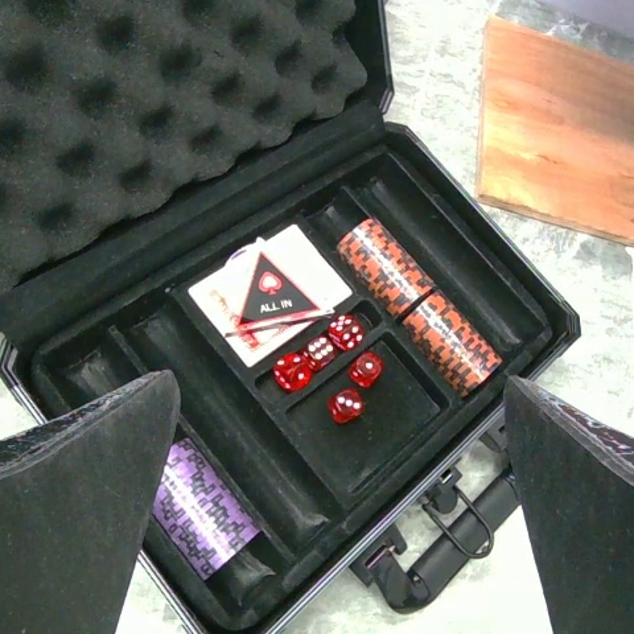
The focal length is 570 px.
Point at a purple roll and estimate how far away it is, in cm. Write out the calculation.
Position in the image: (201, 507)
Endpoints: (165, 531), (224, 485)
Apparent span = √((224 - 165)² + (531 - 485)²) = 75 px
Actual span ≈ 3.8 cm
Depth = focal length · actual span / apparent span = 570 · 3.8 / 75 = 28.9 cm
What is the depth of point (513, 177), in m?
0.50
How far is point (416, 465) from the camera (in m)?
0.35
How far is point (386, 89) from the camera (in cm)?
42.1
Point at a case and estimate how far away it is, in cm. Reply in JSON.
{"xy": [68, 132], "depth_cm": 30.1}
